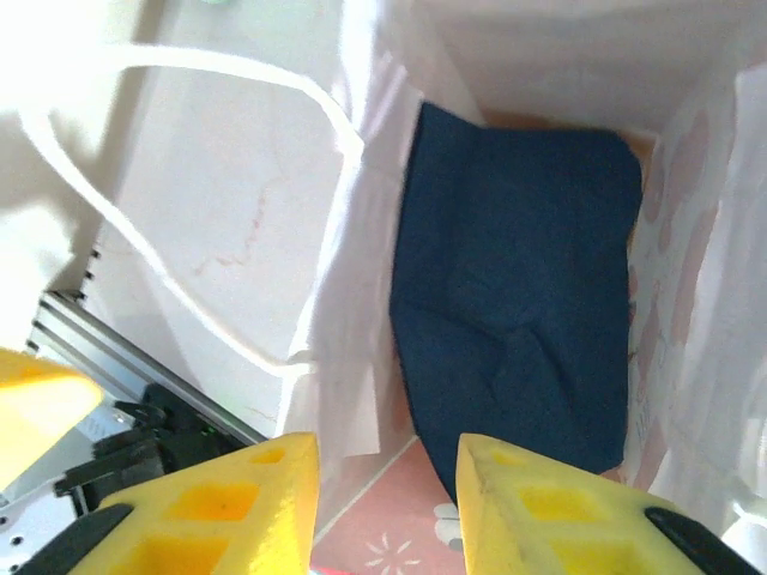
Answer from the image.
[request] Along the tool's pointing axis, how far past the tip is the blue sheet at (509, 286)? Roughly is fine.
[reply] Along the tool axis, the blue sheet sits beyond the tool tip by 15 cm.
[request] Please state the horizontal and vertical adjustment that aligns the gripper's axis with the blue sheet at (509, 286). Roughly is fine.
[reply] To line the gripper up with the blue sheet at (509, 286) in its own frame, it should move 6 cm right and 4 cm down.
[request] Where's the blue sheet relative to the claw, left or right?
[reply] From the hand's current position, the blue sheet is to the right.
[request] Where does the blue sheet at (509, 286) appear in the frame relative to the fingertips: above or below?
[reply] In the frame, the blue sheet at (509, 286) is above the fingertips.
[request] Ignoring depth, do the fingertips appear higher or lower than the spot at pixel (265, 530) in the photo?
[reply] The fingertips are higher in the photo.
